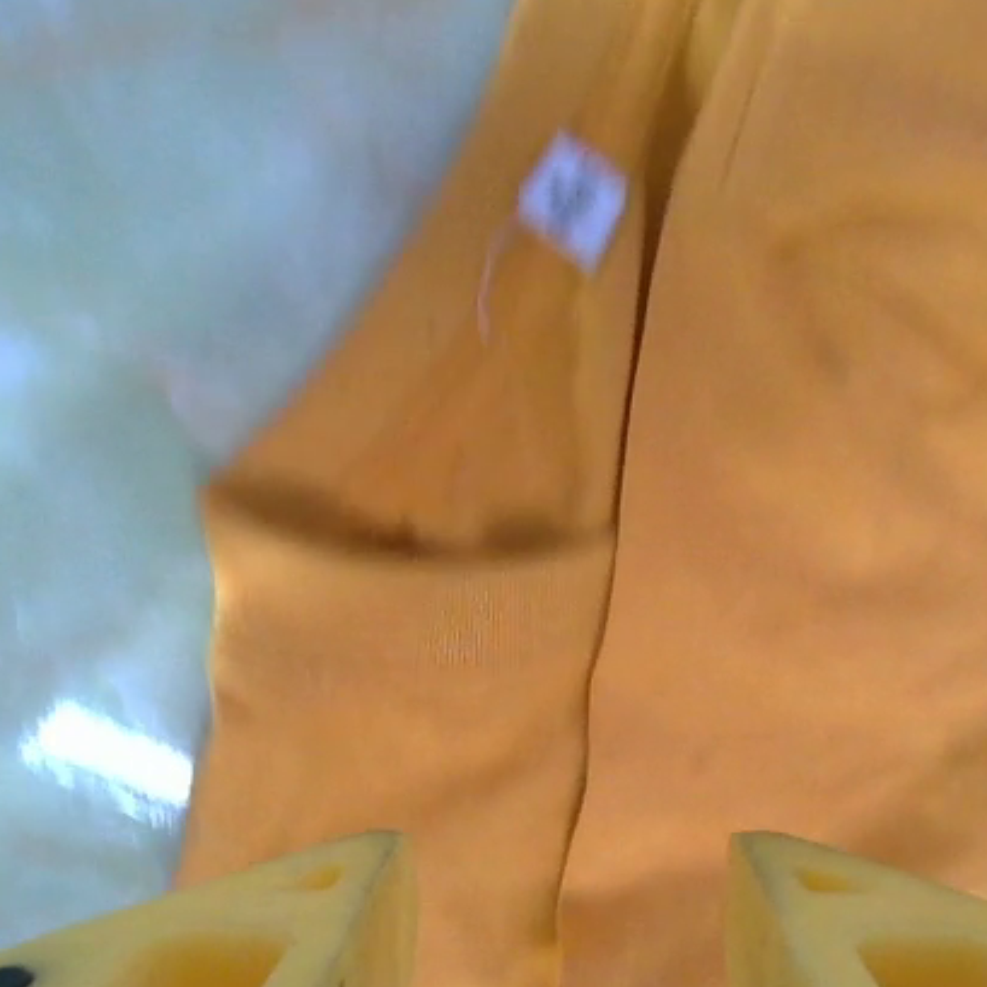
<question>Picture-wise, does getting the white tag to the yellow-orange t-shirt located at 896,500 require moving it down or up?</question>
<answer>down</answer>
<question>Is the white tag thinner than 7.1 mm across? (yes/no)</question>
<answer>no</answer>
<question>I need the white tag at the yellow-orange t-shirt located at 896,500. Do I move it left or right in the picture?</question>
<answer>right</answer>
